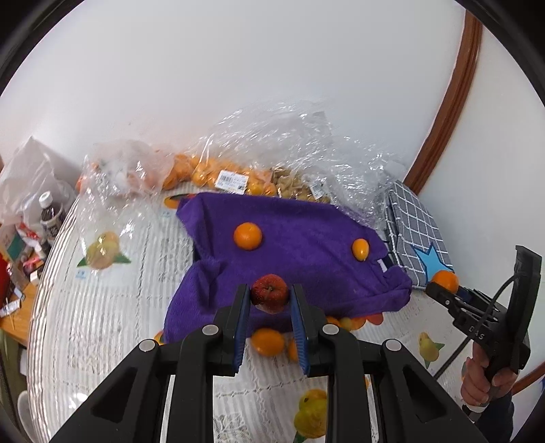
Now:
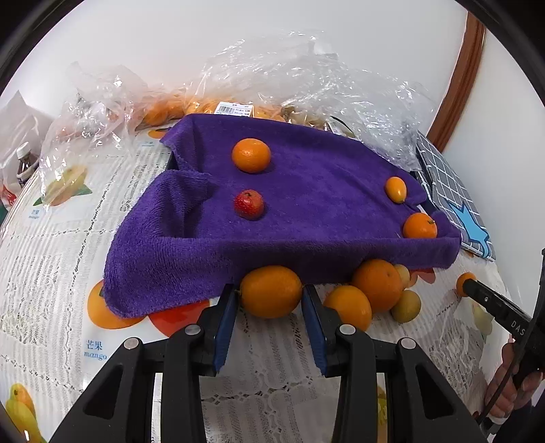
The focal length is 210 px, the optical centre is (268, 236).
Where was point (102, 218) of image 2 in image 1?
[146, 286]
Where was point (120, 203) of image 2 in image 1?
[157, 275]
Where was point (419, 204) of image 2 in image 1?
[380, 259]
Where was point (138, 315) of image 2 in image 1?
hidden
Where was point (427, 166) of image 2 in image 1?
[397, 218]
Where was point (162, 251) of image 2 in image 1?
[204, 322]
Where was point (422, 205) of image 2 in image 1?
[383, 259]
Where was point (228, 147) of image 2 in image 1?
[230, 226]
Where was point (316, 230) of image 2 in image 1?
hidden
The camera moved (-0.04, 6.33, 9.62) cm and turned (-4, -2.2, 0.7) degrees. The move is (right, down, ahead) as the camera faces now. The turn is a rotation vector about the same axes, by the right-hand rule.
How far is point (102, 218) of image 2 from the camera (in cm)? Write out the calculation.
Match in image 1: (146, 286)
Lens distortion: too large to triangulate
Depth ≈ 13.6 cm
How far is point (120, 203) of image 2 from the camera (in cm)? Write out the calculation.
Match in image 1: (157, 275)
Lens distortion: too large to triangulate
Depth ≈ 15.1 cm
